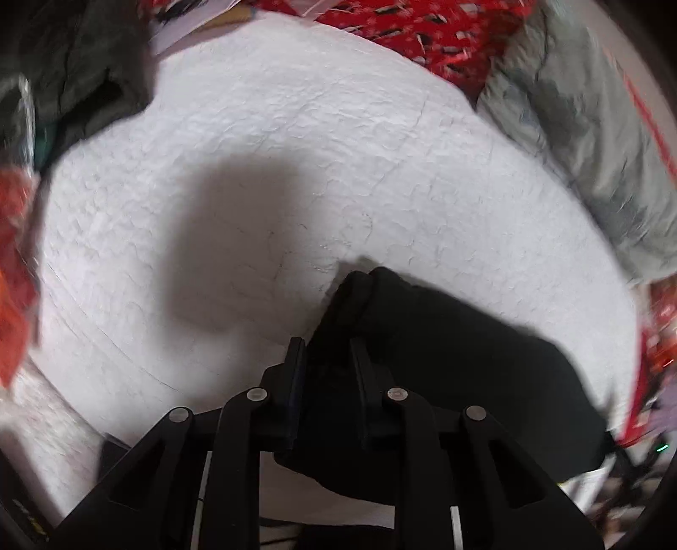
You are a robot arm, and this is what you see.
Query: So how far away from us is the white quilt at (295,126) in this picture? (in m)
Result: 0.222 metres.
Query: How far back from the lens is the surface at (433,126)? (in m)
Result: 0.254 metres.
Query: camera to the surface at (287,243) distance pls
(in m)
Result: 0.186 metres.
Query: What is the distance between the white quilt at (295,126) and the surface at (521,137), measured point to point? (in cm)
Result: 35.1 centimetres.
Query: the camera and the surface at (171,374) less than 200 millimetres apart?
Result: Yes.
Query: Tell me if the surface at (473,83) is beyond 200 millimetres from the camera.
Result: Yes.
